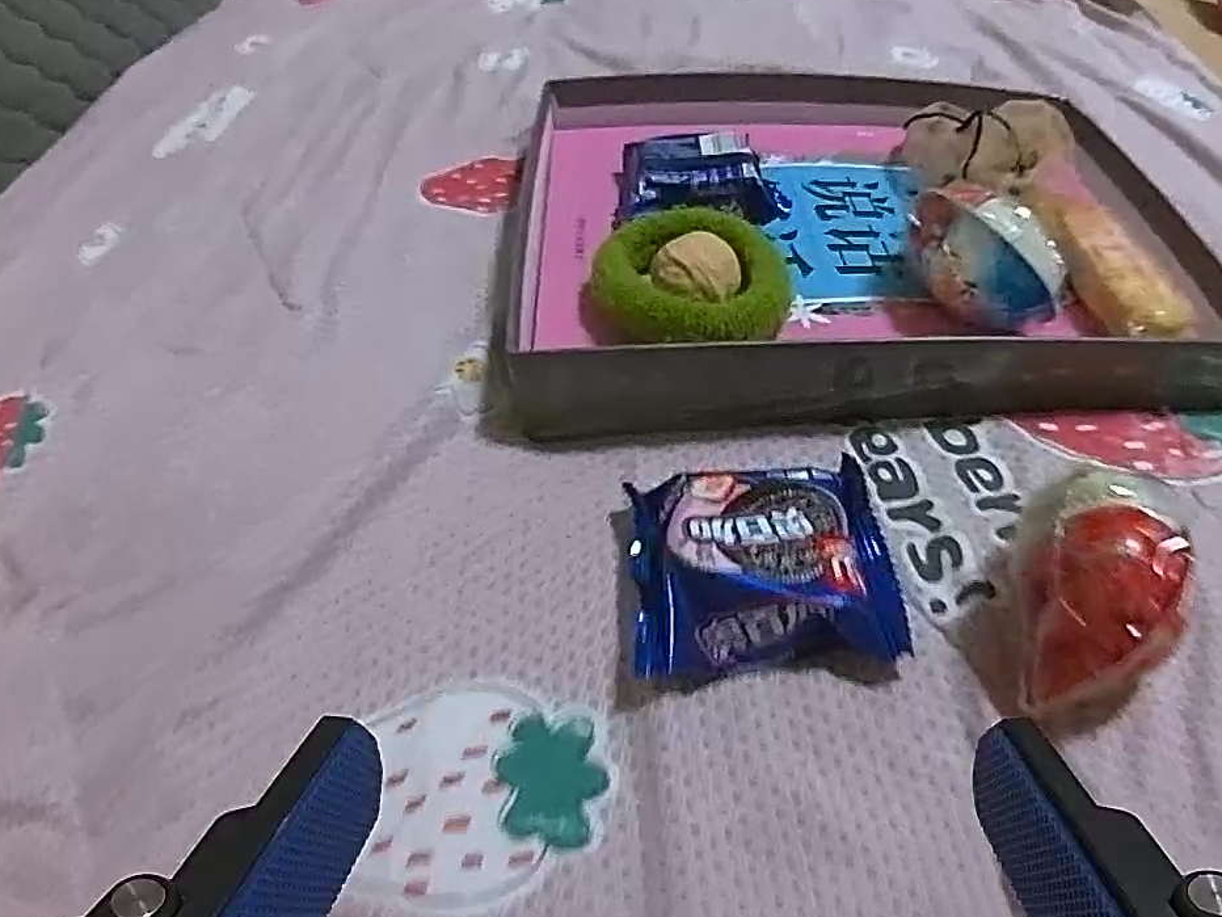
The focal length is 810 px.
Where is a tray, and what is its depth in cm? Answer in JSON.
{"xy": [867, 387], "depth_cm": 27.1}
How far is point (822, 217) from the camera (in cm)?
35.2
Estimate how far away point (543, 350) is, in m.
0.250
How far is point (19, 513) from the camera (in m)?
0.221
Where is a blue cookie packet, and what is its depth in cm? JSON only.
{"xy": [761, 572], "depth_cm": 20.2}
